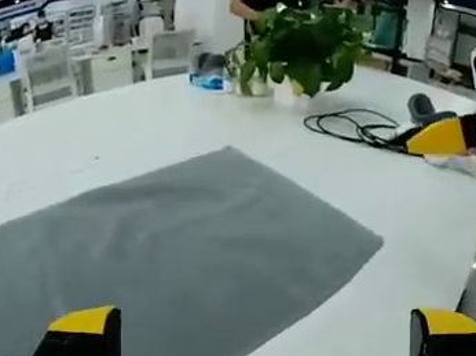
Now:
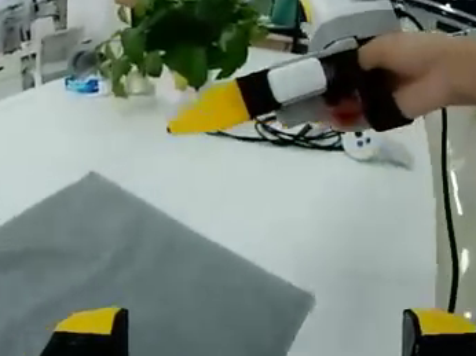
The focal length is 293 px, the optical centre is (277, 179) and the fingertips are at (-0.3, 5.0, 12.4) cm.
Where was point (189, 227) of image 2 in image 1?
[306, 189]
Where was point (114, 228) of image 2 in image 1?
[248, 183]
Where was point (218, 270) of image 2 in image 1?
[320, 217]
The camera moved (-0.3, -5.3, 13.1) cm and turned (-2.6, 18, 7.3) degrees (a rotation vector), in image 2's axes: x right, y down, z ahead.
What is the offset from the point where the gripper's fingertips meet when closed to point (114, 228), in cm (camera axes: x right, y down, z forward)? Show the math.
Match in image 1: (248, 183)
Lens distortion: too large to triangulate
Depth ≈ 28.0 cm
Right of the camera ≈ -17.7 cm
Down from the camera ≈ 5.4 cm
Offset = (right, down, depth) - fingertips = (-17.7, 5.4, 28.0) - (-0.3, 5.0, 12.4) = (-17.4, 0.4, 15.6) cm
Between the fingers? no
